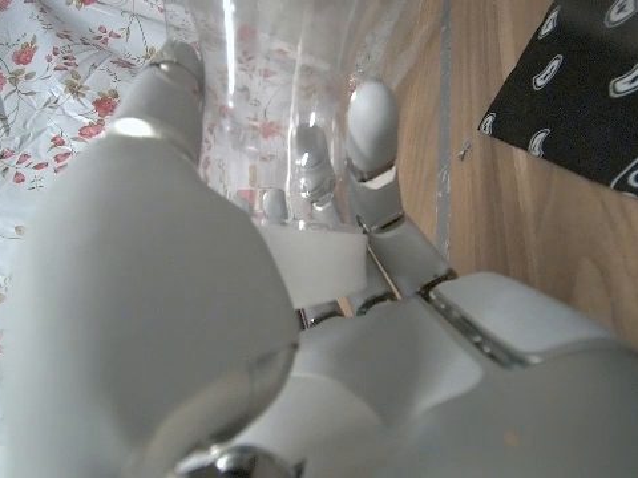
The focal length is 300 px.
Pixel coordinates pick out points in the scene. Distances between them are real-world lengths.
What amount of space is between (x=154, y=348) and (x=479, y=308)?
6.4cm

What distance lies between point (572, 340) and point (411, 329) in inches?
1.01

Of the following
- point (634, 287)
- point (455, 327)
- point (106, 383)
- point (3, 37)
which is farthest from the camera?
point (3, 37)

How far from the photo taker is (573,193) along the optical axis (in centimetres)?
17.5

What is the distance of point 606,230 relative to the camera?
0.15 metres

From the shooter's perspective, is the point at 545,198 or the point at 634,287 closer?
the point at 634,287

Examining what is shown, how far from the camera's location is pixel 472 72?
326 mm

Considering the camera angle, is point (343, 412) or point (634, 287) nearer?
point (343, 412)

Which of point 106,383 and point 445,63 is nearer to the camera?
point 106,383

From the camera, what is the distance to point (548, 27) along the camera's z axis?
233mm

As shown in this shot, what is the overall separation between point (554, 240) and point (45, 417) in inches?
8.46

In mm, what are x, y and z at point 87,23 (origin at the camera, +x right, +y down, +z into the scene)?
(-563, -481, 664)

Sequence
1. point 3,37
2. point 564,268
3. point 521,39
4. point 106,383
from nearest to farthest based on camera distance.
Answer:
1. point 106,383
2. point 564,268
3. point 521,39
4. point 3,37

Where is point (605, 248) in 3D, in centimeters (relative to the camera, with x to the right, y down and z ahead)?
(12.9, 0.5, 15.1)

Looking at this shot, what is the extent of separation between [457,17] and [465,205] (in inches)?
11.32

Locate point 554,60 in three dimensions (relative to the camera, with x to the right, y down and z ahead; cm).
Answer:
(15.0, -10.6, 21.3)

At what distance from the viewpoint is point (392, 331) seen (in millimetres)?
64

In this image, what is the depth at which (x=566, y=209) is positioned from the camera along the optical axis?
0.575ft

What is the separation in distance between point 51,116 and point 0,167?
124mm

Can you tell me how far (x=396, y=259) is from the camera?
110 mm

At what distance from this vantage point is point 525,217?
0.654 ft

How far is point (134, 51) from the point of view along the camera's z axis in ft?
2.21

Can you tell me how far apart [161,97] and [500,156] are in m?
0.24
